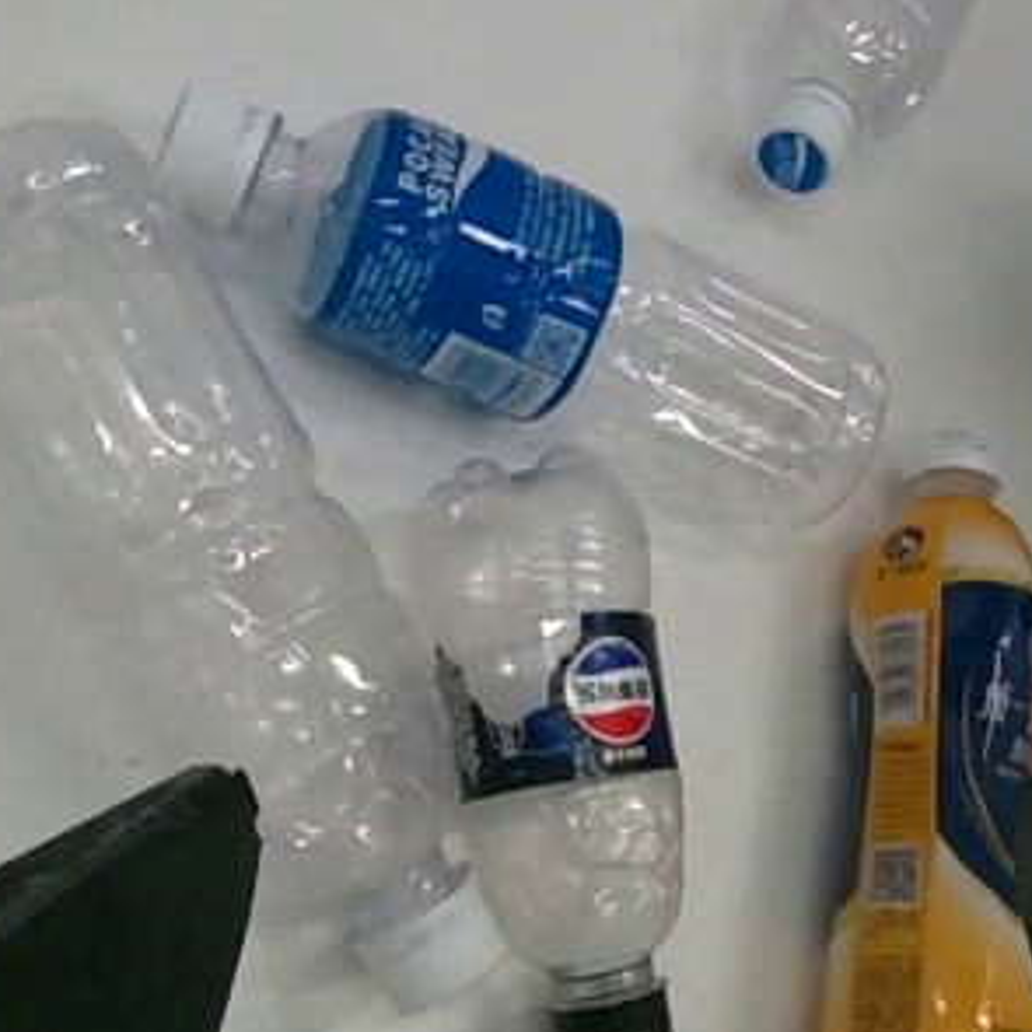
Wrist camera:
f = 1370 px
**Question:** Would a 0.03 meters slot accommodate the blue-labelled bottle located at <425, 250> widthwise? Write 1 for yes and 0 for no.
**Answer:** 0

**Question:** Check the length of the blue-labelled bottle located at <425, 250>. I need it in m. A rough figure will do. Number only.
**Answer:** 0.21

